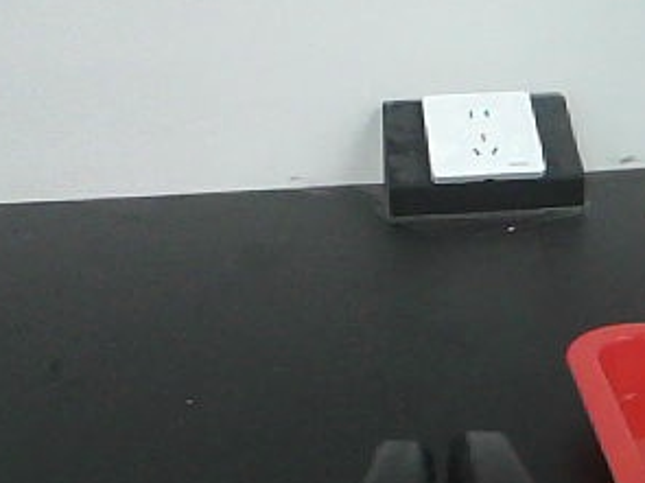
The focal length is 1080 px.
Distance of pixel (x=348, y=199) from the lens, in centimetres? 84.4 cm.
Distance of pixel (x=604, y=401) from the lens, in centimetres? 45.4 cm.
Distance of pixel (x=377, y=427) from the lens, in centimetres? 51.3 cm.
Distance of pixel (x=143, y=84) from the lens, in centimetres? 85.9 cm.
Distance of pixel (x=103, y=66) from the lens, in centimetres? 85.4 cm.
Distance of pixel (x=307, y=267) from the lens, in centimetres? 71.9 cm.
